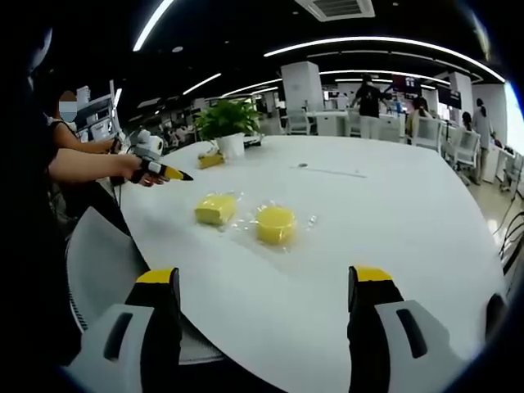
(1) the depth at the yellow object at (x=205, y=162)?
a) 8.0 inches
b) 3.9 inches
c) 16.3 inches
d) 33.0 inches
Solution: d)
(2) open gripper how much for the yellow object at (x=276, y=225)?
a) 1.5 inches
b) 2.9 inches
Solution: b)
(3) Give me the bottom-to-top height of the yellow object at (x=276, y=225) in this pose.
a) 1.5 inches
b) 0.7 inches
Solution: a)
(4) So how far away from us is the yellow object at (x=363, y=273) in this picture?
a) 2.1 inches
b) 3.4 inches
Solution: b)
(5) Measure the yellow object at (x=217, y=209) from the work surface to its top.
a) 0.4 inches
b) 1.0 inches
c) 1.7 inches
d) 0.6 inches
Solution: c)
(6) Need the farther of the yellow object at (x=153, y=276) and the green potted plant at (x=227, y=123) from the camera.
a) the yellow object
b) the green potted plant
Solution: b)
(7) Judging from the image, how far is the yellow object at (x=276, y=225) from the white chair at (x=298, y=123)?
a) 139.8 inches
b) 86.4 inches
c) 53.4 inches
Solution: a)
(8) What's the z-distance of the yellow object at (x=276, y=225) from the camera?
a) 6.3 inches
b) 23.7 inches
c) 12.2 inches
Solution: c)
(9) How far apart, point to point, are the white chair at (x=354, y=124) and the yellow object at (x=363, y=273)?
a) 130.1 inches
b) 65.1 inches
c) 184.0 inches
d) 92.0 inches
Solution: a)
